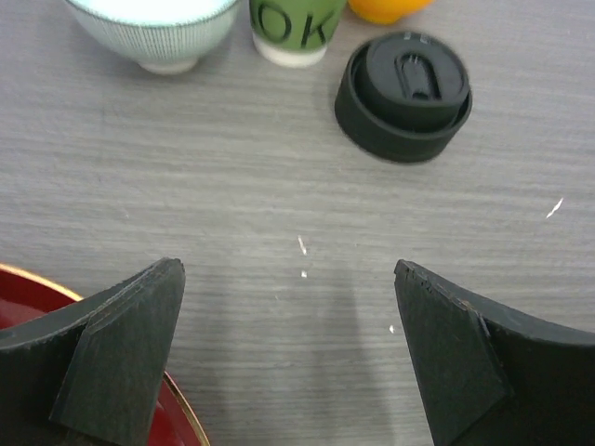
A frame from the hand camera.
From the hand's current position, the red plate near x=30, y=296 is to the left.
